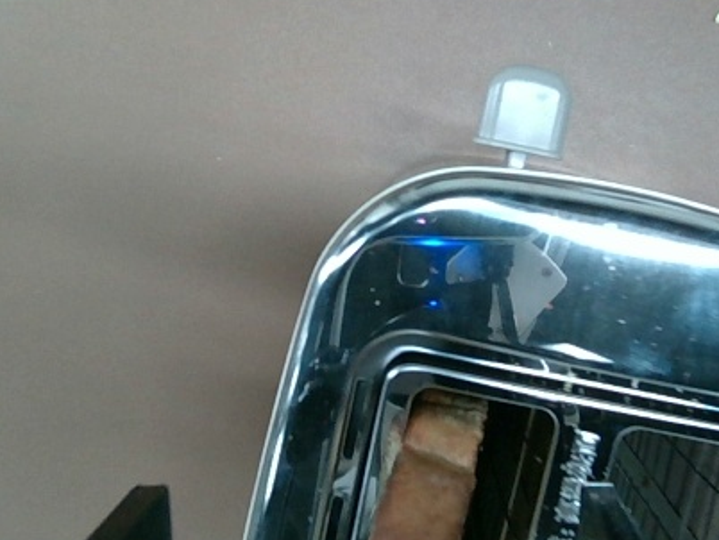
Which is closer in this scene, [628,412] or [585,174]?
[628,412]

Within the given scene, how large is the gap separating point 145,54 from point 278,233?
0.107 metres

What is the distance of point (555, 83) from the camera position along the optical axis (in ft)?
1.070

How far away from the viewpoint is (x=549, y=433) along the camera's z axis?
17.0 centimetres

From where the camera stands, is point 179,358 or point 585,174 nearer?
point 585,174

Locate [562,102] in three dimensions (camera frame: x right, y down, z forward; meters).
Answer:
(0.098, -0.081, 0.324)

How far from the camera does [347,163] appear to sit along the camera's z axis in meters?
0.342

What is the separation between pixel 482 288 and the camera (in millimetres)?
162

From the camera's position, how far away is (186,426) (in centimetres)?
37.1

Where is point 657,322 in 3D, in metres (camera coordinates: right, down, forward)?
(0.071, 0.013, 0.159)

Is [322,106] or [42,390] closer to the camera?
[322,106]

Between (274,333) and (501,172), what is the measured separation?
0.215 m

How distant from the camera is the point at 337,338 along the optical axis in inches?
6.64

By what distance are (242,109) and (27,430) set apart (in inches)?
7.92

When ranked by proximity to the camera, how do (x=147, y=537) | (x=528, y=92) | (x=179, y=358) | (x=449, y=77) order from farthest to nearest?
(x=179, y=358)
(x=449, y=77)
(x=528, y=92)
(x=147, y=537)

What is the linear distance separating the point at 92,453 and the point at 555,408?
28.8 centimetres

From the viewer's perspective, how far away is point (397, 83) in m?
0.333

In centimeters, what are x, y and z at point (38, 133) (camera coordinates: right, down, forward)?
(-15.7, -6.8, 35.2)

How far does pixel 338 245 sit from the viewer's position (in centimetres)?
17.0

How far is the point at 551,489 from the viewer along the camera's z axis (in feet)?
0.560

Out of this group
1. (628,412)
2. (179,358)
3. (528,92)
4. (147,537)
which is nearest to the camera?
(147,537)

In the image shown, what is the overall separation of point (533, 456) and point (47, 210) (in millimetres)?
282

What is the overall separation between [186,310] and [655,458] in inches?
9.53
